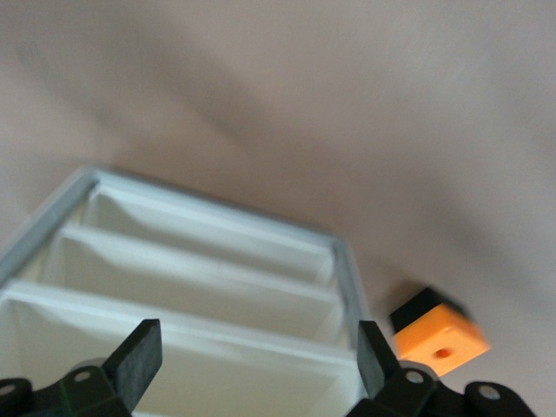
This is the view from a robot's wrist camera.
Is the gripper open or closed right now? It's open.
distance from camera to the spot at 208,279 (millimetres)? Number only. 303
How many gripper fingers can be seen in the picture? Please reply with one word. Two
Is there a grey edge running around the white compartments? Yes, a grey edge frames the white compartments.
